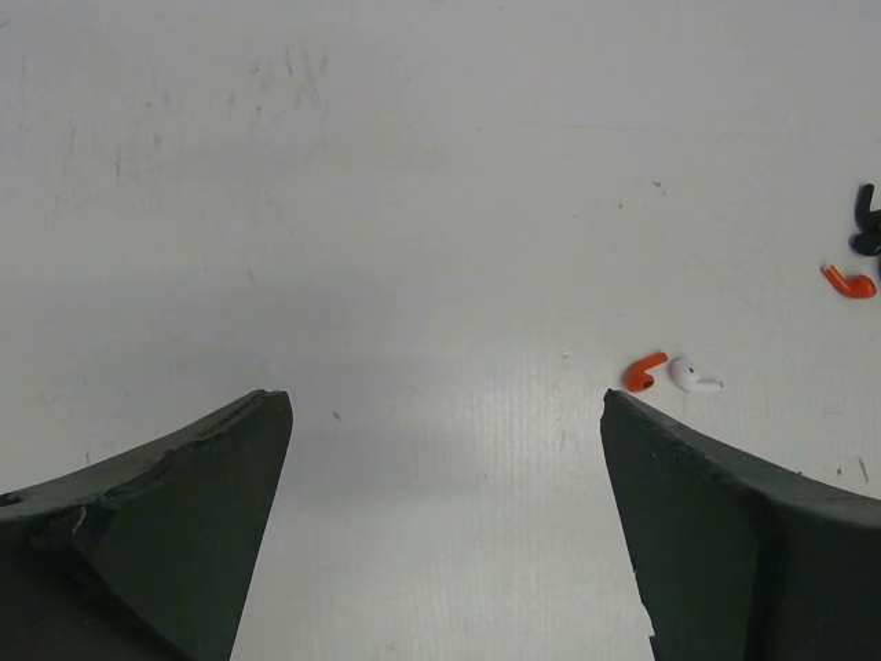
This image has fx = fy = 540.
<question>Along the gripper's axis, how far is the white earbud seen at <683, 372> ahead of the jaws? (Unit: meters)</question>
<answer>roughly 0.108 meters</answer>
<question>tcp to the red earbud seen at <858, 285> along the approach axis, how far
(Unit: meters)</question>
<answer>roughly 0.157 meters</answer>
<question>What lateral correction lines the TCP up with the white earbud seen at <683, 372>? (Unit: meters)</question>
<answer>right: 0.143 meters</answer>
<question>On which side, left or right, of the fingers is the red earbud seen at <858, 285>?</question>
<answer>right</answer>
